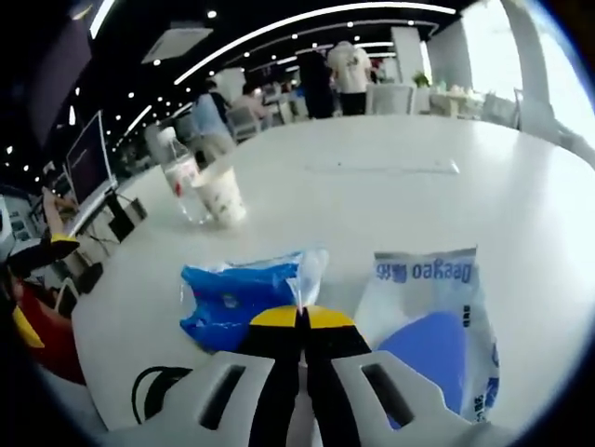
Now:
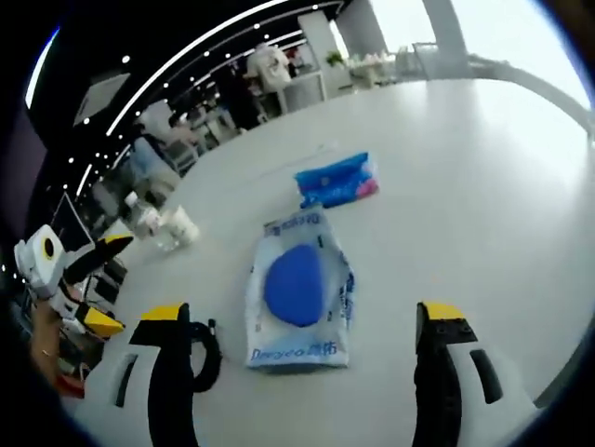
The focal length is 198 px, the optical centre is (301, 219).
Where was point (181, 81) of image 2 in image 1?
[263, 55]
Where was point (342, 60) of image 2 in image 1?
[428, 84]
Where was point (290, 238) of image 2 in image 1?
[422, 295]
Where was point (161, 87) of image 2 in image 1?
[241, 55]
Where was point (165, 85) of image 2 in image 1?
[246, 54]
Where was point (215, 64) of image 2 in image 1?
[301, 48]
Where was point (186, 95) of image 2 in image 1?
[266, 68]
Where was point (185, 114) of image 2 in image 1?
[259, 88]
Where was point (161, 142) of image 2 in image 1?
[227, 105]
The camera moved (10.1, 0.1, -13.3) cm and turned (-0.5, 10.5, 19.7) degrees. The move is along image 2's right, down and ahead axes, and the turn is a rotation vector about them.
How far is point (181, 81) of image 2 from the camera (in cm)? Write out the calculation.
Same point in image 1: (263, 55)
Lens distortion: too large to triangulate
Depth by eye ≈ 367.7 cm
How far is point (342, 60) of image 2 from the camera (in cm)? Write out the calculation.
Same point in image 1: (428, 84)
Lens distortion: too large to triangulate
Depth by eye ≈ 243.5 cm
